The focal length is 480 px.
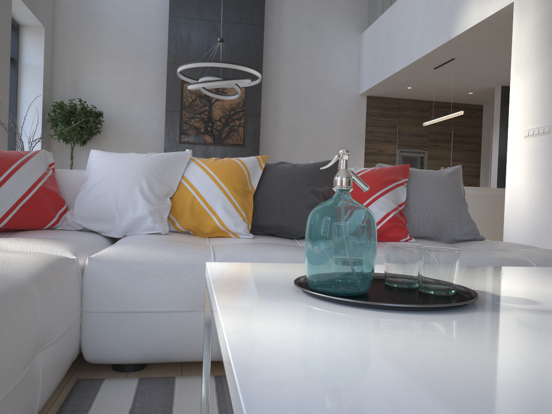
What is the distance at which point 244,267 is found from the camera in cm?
115

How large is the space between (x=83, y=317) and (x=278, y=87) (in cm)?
700

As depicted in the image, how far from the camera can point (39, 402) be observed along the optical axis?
3.69 ft

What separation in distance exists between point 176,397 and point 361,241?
2.98 feet

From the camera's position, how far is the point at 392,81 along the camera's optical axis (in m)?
7.30

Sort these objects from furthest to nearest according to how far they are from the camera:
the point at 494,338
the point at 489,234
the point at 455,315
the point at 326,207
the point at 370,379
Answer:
the point at 489,234 → the point at 326,207 → the point at 455,315 → the point at 494,338 → the point at 370,379

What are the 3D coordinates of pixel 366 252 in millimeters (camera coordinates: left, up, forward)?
(-156, -77, 821)

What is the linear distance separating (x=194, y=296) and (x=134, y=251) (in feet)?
0.83

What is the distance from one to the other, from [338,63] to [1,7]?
5.07 meters

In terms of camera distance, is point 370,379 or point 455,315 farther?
point 455,315

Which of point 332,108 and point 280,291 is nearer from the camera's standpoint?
point 280,291

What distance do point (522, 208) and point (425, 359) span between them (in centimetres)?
413

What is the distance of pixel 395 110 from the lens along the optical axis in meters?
8.46

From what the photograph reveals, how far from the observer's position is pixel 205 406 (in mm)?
1204

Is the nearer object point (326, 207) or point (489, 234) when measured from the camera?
point (326, 207)

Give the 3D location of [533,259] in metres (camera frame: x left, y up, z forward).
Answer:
(-1.03, -0.21, 1.90)

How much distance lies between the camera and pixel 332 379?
1.45 ft

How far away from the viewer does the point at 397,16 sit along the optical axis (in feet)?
22.5

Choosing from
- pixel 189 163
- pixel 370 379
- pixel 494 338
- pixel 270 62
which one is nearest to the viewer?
pixel 370 379

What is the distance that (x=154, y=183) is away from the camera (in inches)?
86.2

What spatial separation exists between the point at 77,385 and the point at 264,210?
43.4 inches

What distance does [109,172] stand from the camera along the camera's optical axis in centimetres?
221

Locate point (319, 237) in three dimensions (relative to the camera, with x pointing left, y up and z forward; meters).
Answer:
(-0.08, -0.05, 0.82)
